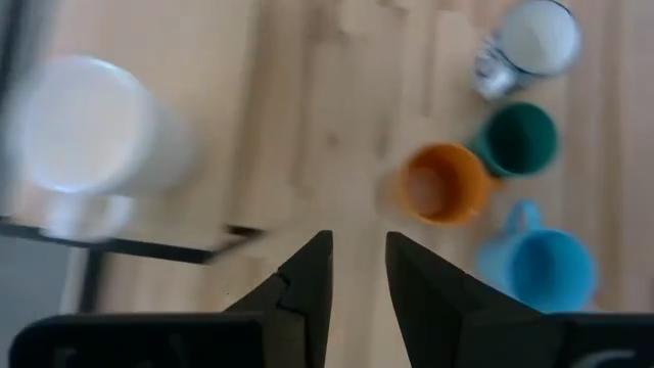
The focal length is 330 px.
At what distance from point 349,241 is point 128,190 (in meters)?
0.27

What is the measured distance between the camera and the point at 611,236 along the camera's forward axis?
417 millimetres

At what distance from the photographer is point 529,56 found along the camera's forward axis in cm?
34.0

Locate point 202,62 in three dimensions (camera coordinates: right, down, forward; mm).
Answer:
(-116, -113, 301)

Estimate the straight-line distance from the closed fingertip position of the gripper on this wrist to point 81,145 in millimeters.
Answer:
202

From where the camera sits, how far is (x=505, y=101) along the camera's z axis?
1.432ft

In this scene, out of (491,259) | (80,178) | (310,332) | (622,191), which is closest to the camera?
(310,332)

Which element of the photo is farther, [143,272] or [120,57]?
[143,272]

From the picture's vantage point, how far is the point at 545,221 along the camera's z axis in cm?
42.1

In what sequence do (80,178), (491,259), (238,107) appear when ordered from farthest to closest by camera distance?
(491,259)
(238,107)
(80,178)

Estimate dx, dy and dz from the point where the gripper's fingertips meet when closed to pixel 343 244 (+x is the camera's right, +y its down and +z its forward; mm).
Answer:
(8, 55, 317)

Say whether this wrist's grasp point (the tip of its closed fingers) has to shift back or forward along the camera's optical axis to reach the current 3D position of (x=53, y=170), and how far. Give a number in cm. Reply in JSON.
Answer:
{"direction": "forward", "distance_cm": 9.7}

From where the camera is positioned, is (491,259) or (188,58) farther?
(491,259)

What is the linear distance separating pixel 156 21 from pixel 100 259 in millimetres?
313

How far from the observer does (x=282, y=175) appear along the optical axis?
0.44m

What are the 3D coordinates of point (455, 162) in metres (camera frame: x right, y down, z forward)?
(0.141, -0.028, 0.370)

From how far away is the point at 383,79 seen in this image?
445 millimetres

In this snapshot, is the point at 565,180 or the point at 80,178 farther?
the point at 565,180

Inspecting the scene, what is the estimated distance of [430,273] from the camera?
7.5cm

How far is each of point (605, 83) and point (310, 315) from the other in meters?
0.55

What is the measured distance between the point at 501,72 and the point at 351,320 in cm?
33.4

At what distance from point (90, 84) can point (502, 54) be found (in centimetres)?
36.6

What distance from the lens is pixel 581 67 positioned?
438 millimetres

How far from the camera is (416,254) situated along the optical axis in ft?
0.28

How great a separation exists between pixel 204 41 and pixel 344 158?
0.701 feet

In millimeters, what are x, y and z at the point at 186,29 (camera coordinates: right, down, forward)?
(-133, -146, 304)

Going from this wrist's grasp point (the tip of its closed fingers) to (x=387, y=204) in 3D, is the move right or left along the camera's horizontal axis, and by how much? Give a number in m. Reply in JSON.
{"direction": "right", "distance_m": 0.065}
